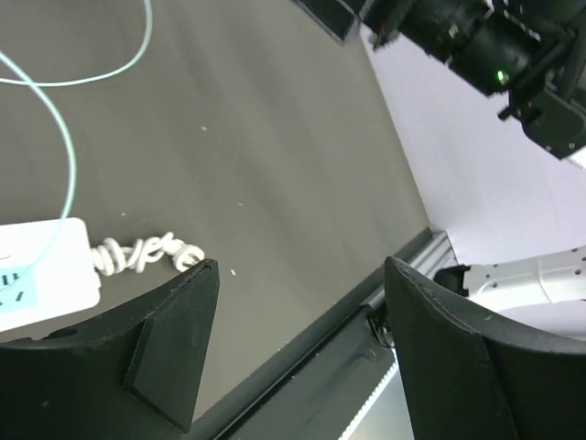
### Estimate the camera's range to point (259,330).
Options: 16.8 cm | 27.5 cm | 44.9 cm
44.9 cm

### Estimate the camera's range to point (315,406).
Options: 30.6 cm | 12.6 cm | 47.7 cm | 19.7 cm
47.7 cm

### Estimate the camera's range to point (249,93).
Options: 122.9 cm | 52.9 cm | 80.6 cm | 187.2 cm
52.9 cm

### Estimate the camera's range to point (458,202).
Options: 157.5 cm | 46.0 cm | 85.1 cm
85.1 cm

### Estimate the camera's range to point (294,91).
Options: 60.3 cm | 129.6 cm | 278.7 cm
60.3 cm

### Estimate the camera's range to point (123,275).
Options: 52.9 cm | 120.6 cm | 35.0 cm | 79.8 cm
35.0 cm

